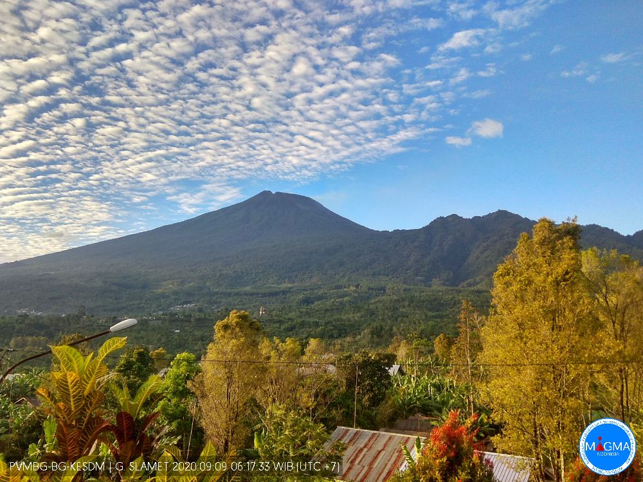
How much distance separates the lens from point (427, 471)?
7680 mm

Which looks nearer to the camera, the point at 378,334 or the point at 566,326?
the point at 566,326

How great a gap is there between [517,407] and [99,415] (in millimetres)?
9186

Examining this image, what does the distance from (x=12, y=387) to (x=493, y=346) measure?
2721 centimetres

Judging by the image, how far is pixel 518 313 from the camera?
10.1 meters

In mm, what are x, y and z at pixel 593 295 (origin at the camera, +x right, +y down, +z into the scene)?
(10374, 2070, 15250)

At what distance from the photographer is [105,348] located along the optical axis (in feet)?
20.2

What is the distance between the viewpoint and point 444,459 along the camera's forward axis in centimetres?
757

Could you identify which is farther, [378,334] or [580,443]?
[378,334]

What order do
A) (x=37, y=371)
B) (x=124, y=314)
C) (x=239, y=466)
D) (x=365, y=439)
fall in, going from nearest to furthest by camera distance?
(x=239, y=466)
(x=365, y=439)
(x=37, y=371)
(x=124, y=314)

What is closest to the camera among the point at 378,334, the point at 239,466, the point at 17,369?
the point at 239,466

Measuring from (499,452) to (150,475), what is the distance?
1255 cm

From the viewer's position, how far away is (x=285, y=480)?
23.5ft

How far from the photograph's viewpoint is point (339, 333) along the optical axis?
52906 mm

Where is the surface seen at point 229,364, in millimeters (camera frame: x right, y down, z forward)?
(-3528, 4732, 15305)

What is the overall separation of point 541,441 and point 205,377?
11.3 metres

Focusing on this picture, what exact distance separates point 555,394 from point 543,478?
10.7 feet

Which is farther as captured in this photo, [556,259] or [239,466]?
[556,259]

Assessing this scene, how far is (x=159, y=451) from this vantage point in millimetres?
8289

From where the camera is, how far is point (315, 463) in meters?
8.03

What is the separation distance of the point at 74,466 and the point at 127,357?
2031cm

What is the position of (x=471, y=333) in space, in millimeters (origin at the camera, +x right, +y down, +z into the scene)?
(8504, 5262, 22672)

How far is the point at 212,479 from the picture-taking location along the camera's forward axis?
5262 mm
